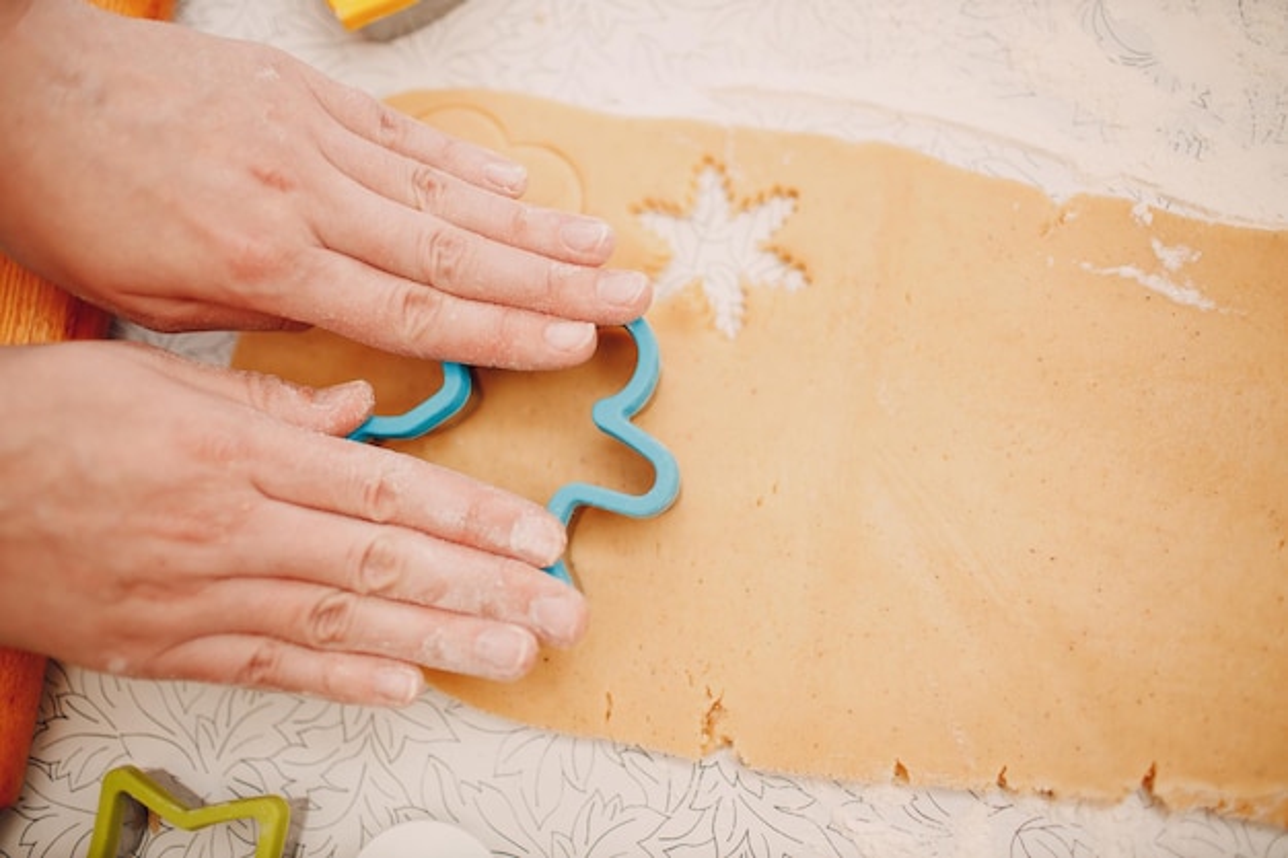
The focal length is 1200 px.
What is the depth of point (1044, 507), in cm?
32.3
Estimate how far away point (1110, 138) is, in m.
0.355
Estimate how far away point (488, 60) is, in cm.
38.4
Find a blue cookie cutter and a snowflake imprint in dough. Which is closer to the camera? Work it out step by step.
Blue cookie cutter: pixel (601, 414), depth: about 31.7 cm
Snowflake imprint in dough: pixel (725, 245), depth: about 35.3 cm
Comparison: 31.7 < 35.3
Answer: blue cookie cutter
